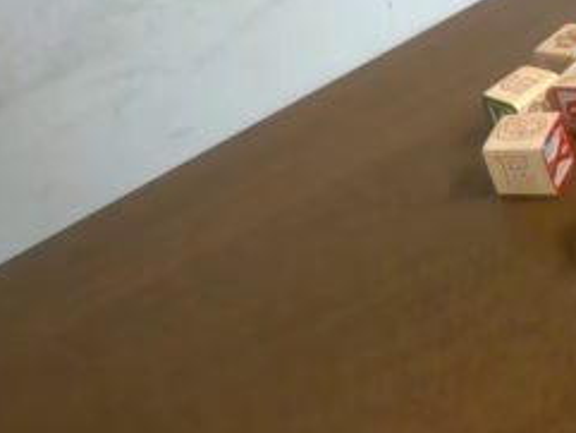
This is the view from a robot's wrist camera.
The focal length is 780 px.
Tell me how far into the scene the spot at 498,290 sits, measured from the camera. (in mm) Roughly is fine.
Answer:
358
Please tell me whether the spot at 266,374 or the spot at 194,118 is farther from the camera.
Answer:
spot at 194,118
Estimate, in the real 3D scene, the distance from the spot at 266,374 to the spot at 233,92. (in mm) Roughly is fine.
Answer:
295
